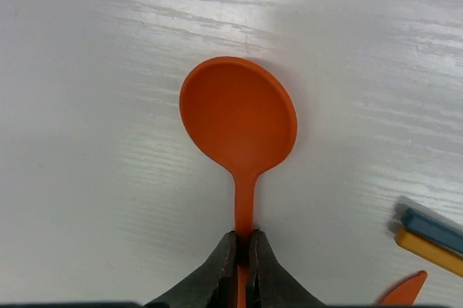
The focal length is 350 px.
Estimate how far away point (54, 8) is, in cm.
12.4
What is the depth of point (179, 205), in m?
0.149
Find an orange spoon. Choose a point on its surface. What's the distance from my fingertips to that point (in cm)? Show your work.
Where the fingertips would meet: at (246, 239), depth ≈ 14.9 cm
Orange spoon: at (237, 112), depth ≈ 12.3 cm
Forward = object depth - fingertip depth = 12.3 - 14.9 = -2.6 cm
Right of the fingertips ≈ -0.2 cm
Down from the fingertips ≈ -4.8 cm
Distance = sqrt(forward^2 + right^2 + down^2) = sqrt((-2.6)^2 + (-0.2)^2 + (-4.8)^2) = 5.5 cm
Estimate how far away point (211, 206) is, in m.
0.148
